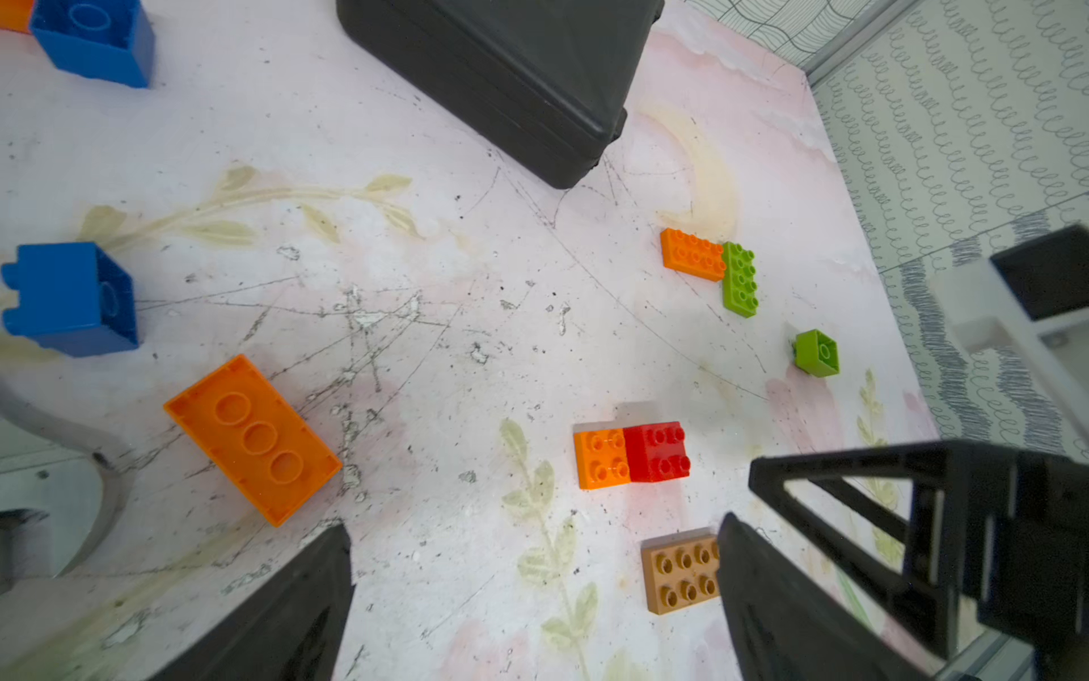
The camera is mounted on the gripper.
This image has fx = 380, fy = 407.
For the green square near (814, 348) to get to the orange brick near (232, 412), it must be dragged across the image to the left.
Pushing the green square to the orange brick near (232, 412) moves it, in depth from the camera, closer
